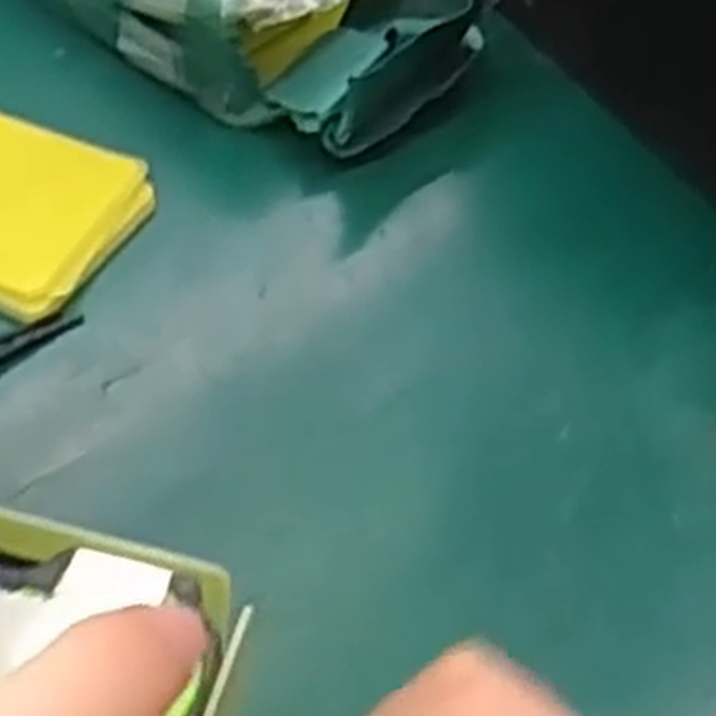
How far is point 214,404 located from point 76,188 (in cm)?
9.4

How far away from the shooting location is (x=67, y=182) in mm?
450

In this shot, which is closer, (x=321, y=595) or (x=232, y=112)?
(x=321, y=595)

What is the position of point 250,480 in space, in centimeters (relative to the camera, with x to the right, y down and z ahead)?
(-3.1, 3.6, 39.9)

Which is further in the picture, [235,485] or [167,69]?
[167,69]

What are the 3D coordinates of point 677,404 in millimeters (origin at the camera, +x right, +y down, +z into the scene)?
(101, 14, 426)

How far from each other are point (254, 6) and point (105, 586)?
0.297 metres

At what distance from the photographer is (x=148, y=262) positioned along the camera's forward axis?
45.1cm

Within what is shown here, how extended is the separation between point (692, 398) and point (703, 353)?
0.067 feet

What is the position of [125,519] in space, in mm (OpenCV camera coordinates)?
(-66, 45, 385)

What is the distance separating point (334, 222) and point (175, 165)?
64 millimetres

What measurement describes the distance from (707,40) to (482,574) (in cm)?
20.7

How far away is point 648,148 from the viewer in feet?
1.644

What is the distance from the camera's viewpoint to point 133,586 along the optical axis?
0.203 metres

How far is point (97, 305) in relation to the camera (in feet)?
1.418

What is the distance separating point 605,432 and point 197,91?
19.5 cm

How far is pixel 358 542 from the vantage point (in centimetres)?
38.9

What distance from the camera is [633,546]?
39.2 centimetres

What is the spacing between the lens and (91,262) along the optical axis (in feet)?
1.426

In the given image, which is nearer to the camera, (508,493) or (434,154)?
(508,493)

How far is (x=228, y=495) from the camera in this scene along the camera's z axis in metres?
0.396
